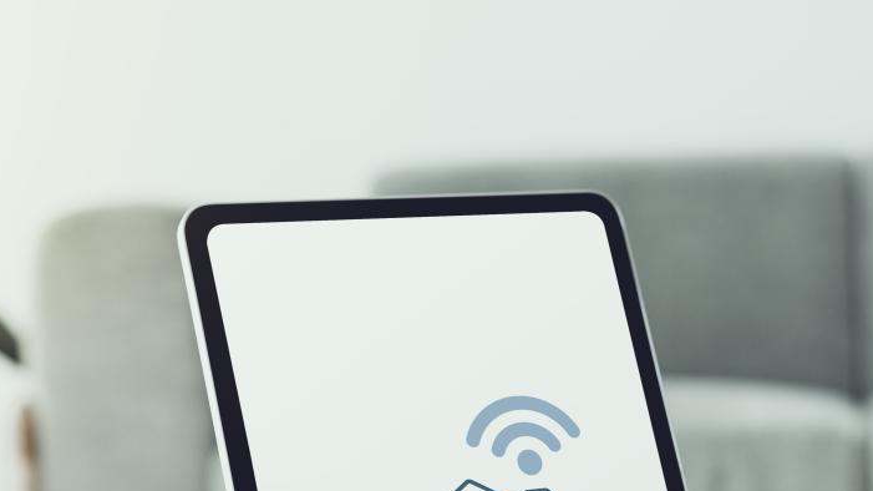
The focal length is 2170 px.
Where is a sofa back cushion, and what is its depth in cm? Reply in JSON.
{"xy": [717, 256], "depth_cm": 264.7}
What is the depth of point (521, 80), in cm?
294.4
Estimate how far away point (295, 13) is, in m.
2.944
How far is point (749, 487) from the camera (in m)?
2.138
